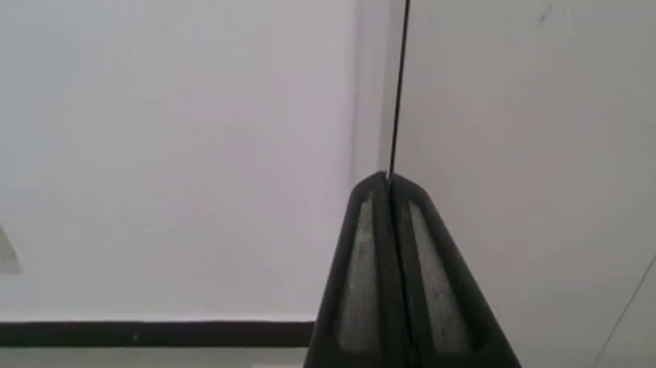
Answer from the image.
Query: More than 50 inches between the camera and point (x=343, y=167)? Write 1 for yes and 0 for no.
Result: 0
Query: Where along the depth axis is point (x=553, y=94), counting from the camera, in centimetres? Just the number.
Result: 38.1
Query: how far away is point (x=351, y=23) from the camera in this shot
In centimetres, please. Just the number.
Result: 65.0
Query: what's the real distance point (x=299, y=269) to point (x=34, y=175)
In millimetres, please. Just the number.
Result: 432
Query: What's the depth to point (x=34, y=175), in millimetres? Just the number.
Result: 773
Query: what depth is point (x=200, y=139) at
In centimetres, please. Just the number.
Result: 74.2
